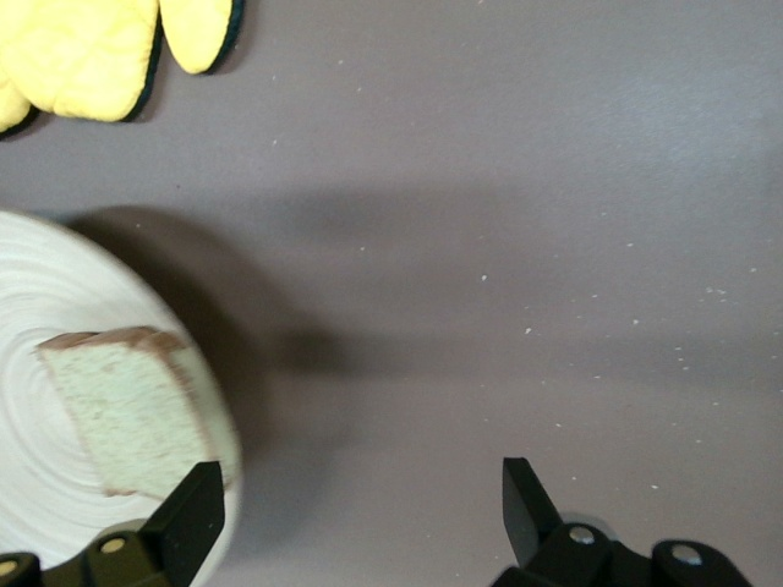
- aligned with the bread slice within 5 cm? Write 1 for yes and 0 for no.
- 0
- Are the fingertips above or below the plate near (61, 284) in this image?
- below
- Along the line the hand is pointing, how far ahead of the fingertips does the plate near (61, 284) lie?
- 15.0 cm
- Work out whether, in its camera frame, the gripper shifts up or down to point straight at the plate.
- up
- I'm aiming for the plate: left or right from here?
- left
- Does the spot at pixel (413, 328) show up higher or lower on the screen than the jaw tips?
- higher
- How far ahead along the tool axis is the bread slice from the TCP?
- 9.5 cm
